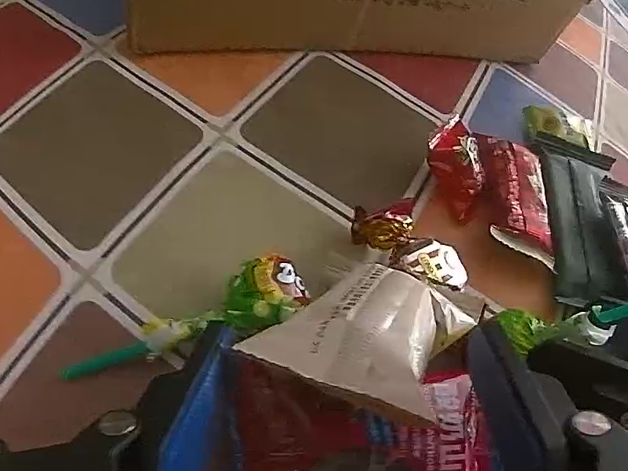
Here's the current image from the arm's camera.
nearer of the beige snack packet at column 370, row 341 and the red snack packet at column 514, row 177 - The beige snack packet.
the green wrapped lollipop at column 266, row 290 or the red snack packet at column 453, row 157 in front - The green wrapped lollipop.
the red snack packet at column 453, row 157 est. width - 2 centimetres.
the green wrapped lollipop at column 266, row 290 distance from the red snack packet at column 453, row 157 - 9 centimetres.
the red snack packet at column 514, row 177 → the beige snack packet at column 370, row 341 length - 11 centimetres.
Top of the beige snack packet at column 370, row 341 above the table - 5 centimetres.
